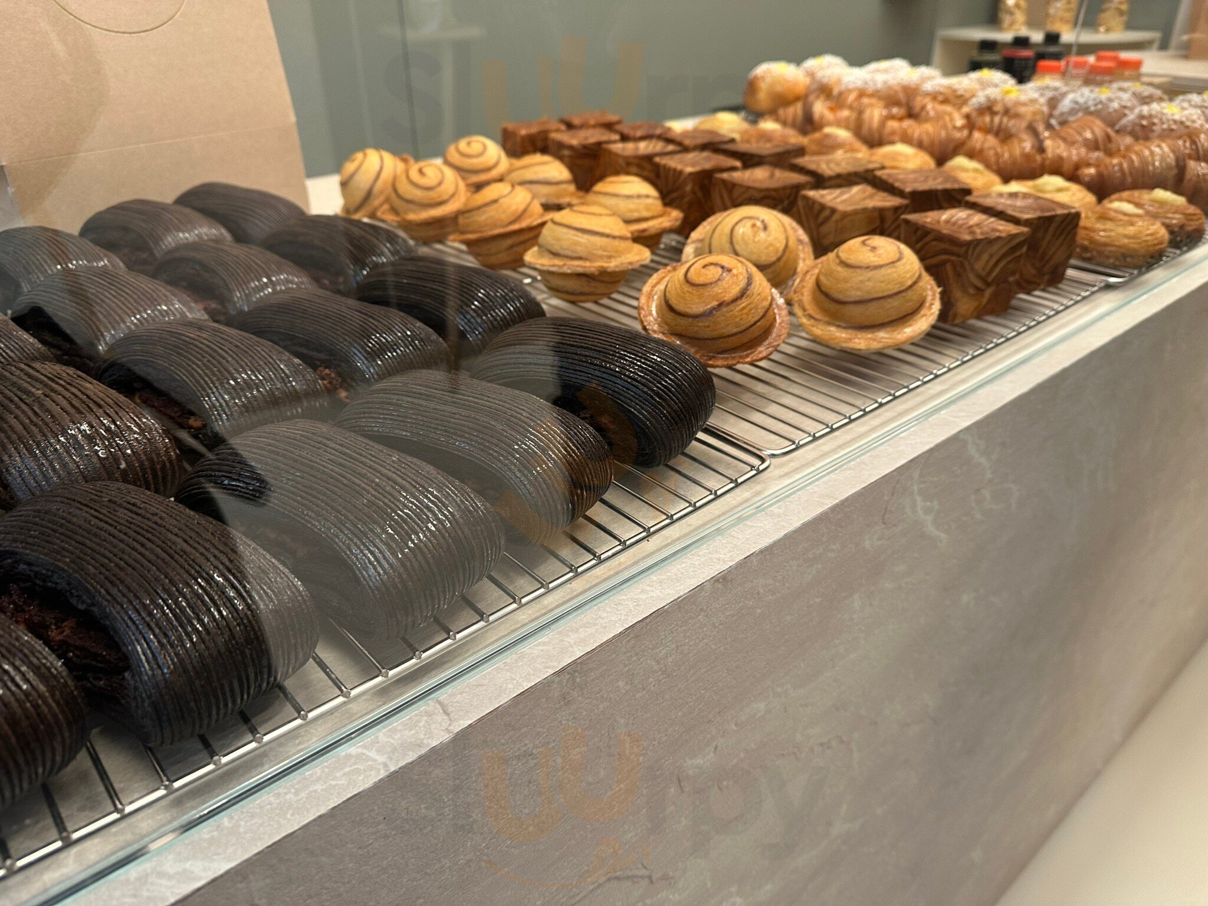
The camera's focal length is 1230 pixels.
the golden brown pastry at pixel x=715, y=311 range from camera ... 664 millimetres
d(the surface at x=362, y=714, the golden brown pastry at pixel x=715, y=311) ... 296 millimetres
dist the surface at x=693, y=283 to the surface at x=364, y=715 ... 305 millimetres
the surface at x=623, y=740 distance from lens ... 554 millimetres
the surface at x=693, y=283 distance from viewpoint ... 671 millimetres
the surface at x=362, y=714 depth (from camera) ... 490 millimetres
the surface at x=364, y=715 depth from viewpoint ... 489 millimetres
